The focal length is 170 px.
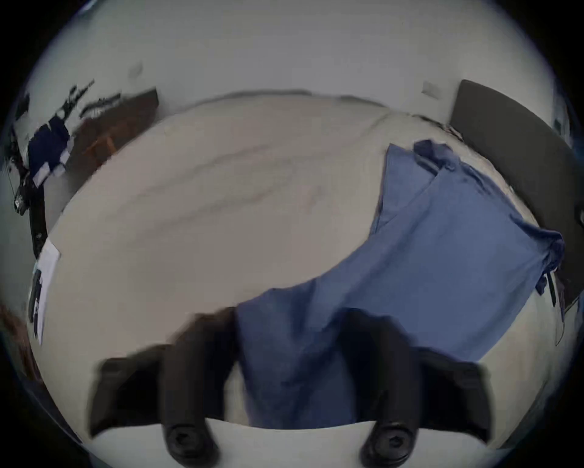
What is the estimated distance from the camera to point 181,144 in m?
0.326

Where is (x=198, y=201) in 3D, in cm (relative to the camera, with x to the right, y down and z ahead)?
(-11.0, -3.9, 18.2)

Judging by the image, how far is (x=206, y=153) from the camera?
0.270 m

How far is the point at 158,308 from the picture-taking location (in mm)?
104

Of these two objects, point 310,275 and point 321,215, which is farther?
point 321,215

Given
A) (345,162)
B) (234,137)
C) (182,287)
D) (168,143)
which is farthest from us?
(168,143)

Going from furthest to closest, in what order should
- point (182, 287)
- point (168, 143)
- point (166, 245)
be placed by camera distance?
point (168, 143) → point (166, 245) → point (182, 287)

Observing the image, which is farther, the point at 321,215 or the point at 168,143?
the point at 168,143

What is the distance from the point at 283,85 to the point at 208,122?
2.382ft

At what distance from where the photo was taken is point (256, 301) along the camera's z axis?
4.41 inches

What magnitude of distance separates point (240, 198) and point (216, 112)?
657 millimetres

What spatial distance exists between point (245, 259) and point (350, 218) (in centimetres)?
10.5

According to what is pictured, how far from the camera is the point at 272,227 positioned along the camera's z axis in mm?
156

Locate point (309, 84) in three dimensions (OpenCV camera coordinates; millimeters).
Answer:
(107, -942, 815)

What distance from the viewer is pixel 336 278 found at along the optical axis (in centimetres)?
12.4

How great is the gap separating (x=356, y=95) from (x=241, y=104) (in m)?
0.746

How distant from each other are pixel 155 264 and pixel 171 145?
14.96 inches

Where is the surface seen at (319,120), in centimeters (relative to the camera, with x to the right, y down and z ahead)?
(7.1, -30.2, 39.1)

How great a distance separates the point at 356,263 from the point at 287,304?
6.3 centimetres

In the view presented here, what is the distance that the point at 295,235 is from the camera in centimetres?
15.0

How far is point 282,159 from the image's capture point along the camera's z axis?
237mm

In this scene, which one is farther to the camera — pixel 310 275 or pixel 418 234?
pixel 418 234

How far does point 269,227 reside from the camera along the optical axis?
15.6 cm
